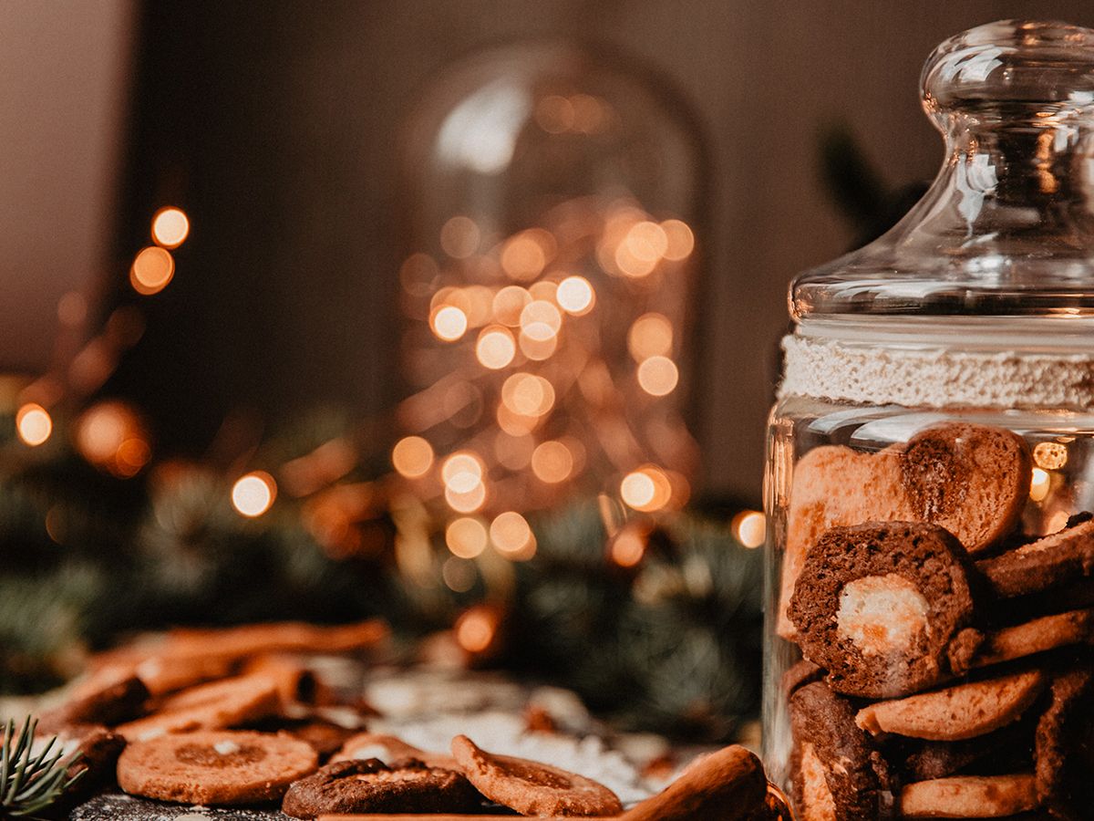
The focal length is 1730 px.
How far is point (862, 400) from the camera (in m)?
0.412
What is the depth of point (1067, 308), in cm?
39.3
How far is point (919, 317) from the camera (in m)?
0.402
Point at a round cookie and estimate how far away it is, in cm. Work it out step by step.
Position in the image: (214, 766)
Edge pixels: (118, 771), (315, 764)
Span in the image = √((315 - 118)² + (771 - 764)²) = 197 px
Actual span ≈ 5.1 cm
Depth = focal length × actual span / span in the image = 1730 × 5.1 / 197 = 44.8 cm
